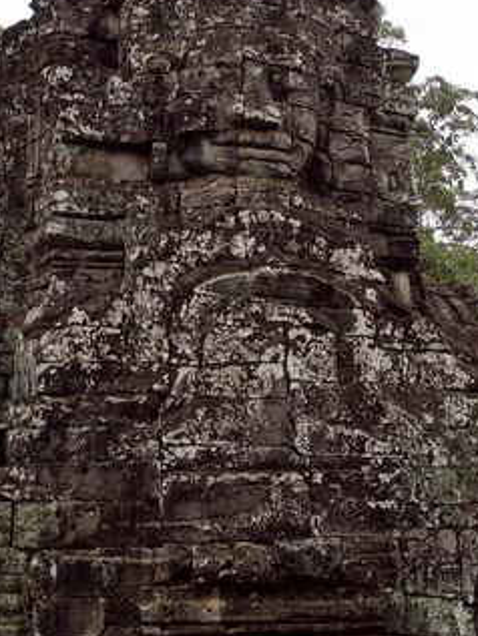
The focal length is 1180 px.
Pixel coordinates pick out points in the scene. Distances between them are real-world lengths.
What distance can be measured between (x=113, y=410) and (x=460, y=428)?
1.89m

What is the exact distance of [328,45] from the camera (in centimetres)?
690

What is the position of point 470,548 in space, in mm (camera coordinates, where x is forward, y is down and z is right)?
(5997, 1169, 1174)

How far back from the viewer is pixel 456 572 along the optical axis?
224 inches

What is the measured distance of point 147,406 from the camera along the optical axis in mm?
5641

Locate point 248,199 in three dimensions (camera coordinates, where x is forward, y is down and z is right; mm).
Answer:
(6095, -609, 46)

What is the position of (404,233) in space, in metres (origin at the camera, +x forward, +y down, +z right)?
(6.99, -0.50, 0.98)

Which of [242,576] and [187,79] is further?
[187,79]

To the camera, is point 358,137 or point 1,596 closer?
point 1,596

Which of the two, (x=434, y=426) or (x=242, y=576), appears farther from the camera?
(x=434, y=426)

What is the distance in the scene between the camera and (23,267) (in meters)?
6.52

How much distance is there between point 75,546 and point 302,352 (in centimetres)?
143

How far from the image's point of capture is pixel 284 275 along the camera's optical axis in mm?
5929

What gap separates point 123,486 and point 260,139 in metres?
2.00

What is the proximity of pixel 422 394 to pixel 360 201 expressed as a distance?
1.28 metres

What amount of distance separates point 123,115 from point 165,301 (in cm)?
119

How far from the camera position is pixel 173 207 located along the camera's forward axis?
6174mm

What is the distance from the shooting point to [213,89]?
6.31m

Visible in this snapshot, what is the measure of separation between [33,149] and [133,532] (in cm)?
243

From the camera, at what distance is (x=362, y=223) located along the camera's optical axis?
267 inches

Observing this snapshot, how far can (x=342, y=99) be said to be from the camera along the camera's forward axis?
6.98 m
